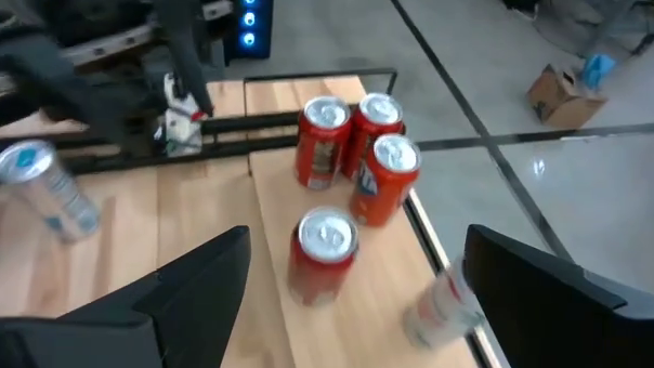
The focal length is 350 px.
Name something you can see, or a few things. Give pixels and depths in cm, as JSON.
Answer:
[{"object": "shelf", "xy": [274, 223], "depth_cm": 45.8}, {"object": "pale can", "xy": [442, 306], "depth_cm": 31.1}]

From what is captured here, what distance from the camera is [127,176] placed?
51.9 cm

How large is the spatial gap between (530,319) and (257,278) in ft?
1.358

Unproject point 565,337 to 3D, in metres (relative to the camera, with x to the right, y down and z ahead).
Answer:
(0.047, 0.030, 0.067)

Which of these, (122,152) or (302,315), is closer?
(302,315)

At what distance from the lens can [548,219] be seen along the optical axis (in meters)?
1.656

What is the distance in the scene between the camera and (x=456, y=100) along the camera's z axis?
209.0cm

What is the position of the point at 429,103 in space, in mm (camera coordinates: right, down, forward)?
(596, -469, 2031)

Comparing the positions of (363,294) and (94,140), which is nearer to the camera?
(363,294)

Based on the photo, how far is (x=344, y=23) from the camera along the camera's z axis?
7.877ft

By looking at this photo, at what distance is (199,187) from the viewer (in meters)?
0.525

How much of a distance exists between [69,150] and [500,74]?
2.466 meters

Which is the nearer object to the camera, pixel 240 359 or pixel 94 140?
pixel 240 359

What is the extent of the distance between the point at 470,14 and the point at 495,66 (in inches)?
26.36

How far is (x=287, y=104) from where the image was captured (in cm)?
64.7

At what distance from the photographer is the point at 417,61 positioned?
226.6cm

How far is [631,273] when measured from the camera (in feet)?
5.066

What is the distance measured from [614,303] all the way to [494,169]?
6.286 ft
